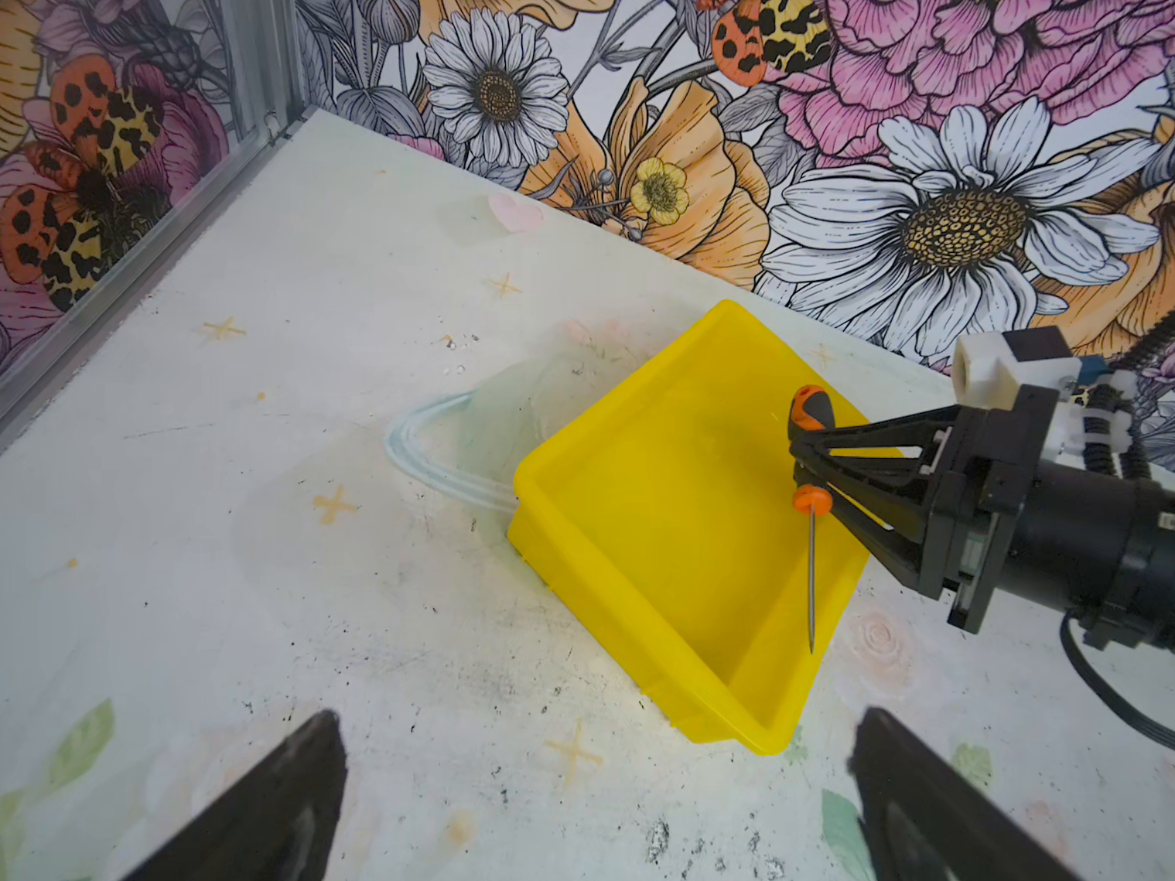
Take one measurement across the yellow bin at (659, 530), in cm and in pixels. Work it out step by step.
Real span ≈ 17.7 cm
Edge pixels: (607, 395), (828, 642)
Span in the image = √((828 − 607)² + (642 − 395)²) = 331 px
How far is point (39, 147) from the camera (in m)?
0.299
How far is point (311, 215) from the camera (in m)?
0.404
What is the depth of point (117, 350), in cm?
30.4
